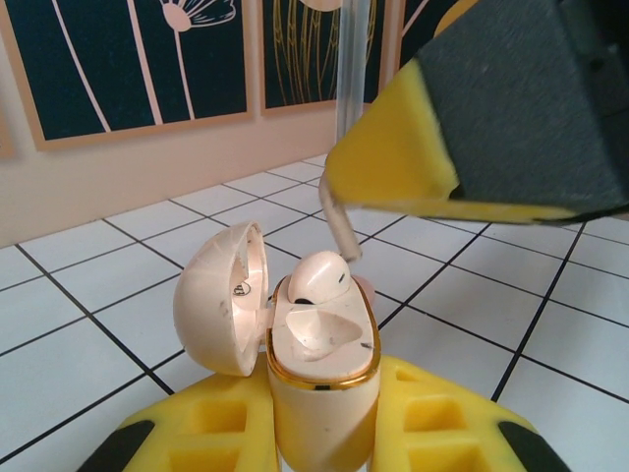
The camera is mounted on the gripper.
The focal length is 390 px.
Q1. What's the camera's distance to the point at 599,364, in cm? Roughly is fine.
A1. 30

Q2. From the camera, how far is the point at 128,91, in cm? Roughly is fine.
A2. 50

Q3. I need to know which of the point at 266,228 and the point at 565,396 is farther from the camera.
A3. point at 266,228

